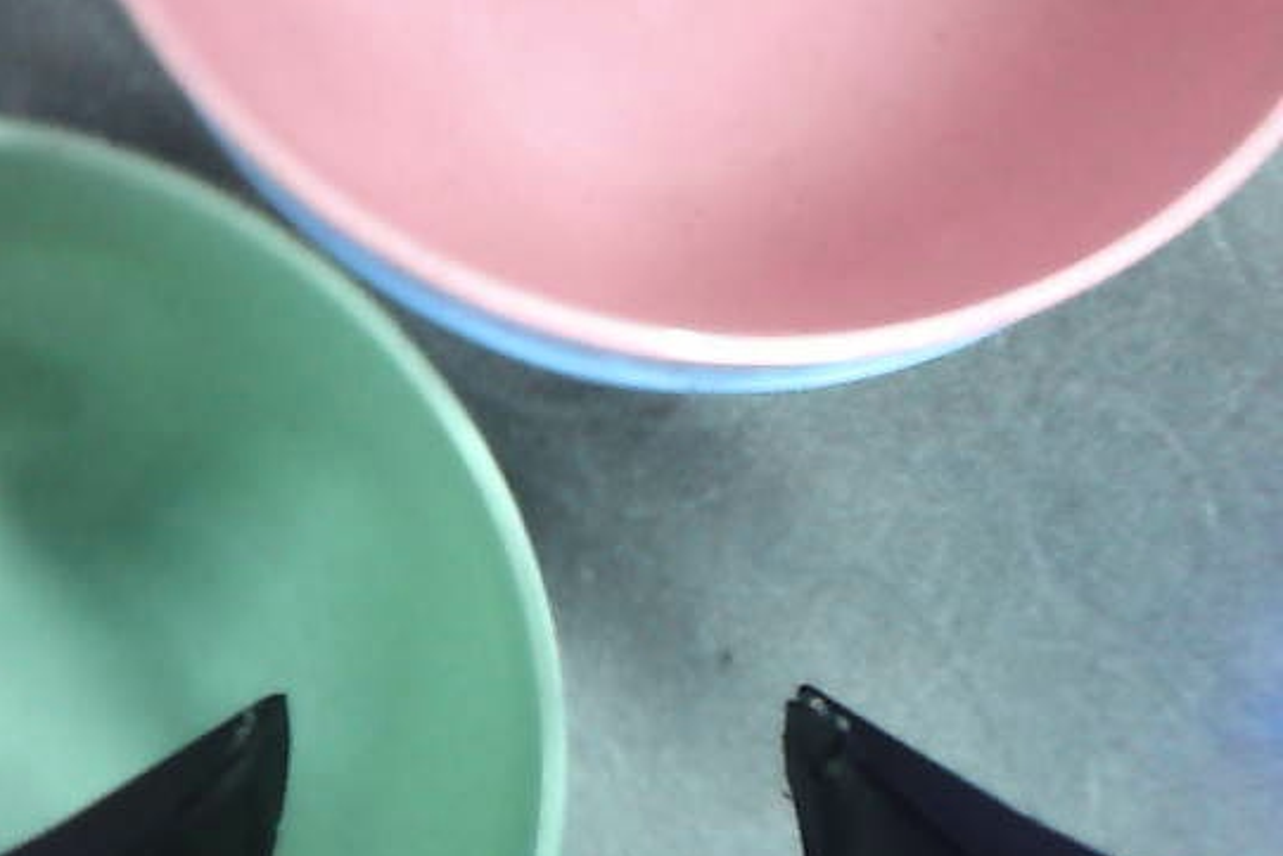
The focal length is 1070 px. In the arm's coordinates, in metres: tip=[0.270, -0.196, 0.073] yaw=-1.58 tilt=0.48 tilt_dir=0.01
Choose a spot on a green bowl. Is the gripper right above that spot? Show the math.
Green bowl: pixel (122, 477)
Where the gripper would land: (542, 725)
Offset right in the picture ~ -0.072 m
Offset up in the picture ~ 0.039 m
Picture right, in the arm's axes = (cos(yaw), sin(yaw)) = (cos(-1.58), sin(-1.58)) = (-0.009, -1.000)
Picture up, in the arm's axes = (-sin(yaw), cos(yaw)) = (1.000, -0.009)
Move = offset right * picture right + offset up * picture up = -0.072 * (-0.009, -1.000) + 0.039 * (1.000, -0.009) = (0.040, 0.072) m
Goal = tip + move = (0.270, -0.196) + (0.040, 0.072) = (0.310, -0.124) m
Length of the move = sqrt(0.040**2 + 0.072**2) = 0.082 m
Lined up (within 0.02 m)? 0.082 >= 0.02, so no
